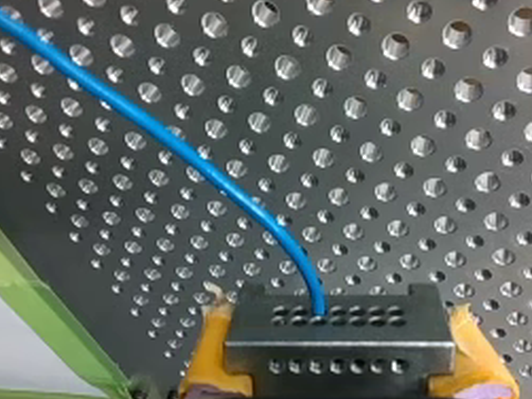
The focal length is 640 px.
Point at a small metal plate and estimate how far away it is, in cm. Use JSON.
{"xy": [359, 353], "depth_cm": 11.1}
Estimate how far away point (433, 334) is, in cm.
11.2
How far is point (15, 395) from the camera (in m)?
0.512
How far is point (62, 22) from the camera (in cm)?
23.7
